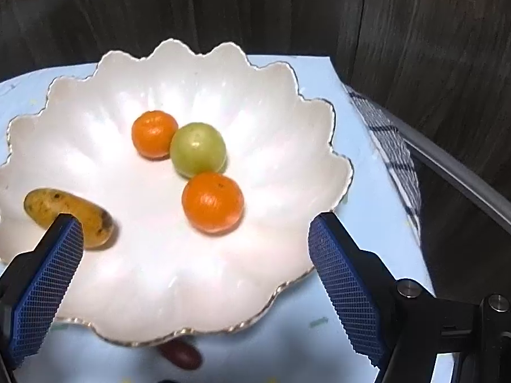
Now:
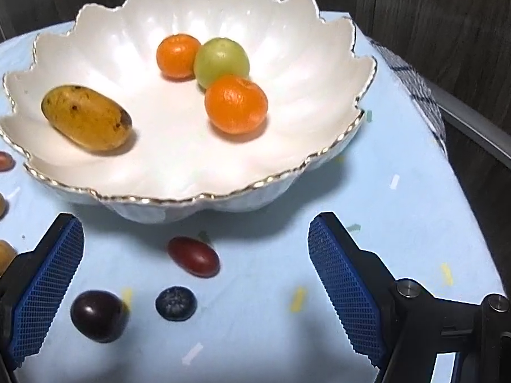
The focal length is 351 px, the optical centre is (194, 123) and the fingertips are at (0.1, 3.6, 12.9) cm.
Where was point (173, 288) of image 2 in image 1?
[164, 382]
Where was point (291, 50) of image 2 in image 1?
[268, 126]
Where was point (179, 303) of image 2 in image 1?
out of view
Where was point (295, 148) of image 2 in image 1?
[271, 247]
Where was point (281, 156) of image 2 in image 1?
[256, 256]
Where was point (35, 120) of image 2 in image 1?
[19, 220]
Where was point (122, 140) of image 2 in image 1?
[106, 239]
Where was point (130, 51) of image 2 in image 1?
[105, 125]
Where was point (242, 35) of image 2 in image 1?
[217, 108]
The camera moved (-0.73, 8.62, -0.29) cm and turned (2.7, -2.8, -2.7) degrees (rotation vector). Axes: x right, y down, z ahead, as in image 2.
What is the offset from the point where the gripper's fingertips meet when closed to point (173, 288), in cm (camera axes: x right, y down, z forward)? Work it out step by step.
In image 1: (164, 382)
Lens distortion: too large to triangulate
Estimated depth ≈ 17.7 cm
Right of the camera ≈ -1.2 cm
Down from the camera ≈ 9.1 cm
From the fingertips = (right, down, depth) - fingertips = (-1.2, 9.1, 17.7) - (0.1, 3.6, 12.9) = (-1.3, 5.5, 4.8) cm
Is that point where the fingertips would close? no
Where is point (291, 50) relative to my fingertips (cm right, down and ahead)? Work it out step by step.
In image 1: (268, 126)
Lens distortion: small
With the camera's turn undone = (268, 126) rotated by (-2.7, 2.8, 2.7) degrees = (286, 147)
Parallax in y = 147 - 50 = 97 px
Pixels from centre = 147 - 123 = 24 px
Depth = (focal length * move down - pixels from centre * move ahead) / parallax = (351 * 8.62 - 24 * (-0.29)) / 97 = (3025.62 - (-6.96)) / 97 = 3032.58 / 97 = 31.3 cm
Right of the camera ≈ 9.0 cm
Down from the camera ≈ -6.8 cm
From the fingertips = (right, down, depth) - fingertips = (9.0, -6.8, 31.3) - (0.1, 3.6, 12.9) = (8.9, -10.4, 18.4) cm
Is that point where the fingertips would close? no
